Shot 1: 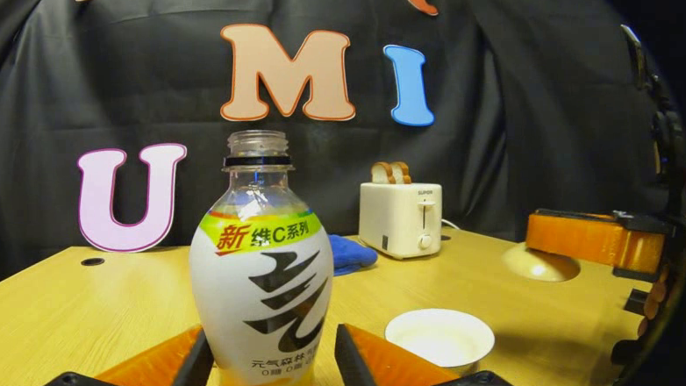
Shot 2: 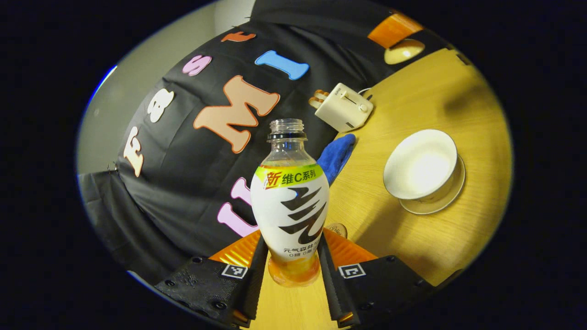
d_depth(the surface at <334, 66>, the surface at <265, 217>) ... 0.53 meters.
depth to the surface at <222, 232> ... 0.60 meters.
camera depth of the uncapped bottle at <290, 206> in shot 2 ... 0.08 meters.
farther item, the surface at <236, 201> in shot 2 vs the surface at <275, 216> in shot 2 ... The surface at <236, 201> in shot 2.
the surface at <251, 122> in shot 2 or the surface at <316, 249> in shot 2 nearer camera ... The surface at <316, 249> in shot 2.
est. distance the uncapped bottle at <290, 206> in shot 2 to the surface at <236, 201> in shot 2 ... 0.61 meters.
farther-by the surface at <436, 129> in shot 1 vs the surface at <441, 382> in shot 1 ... 0.78 meters.
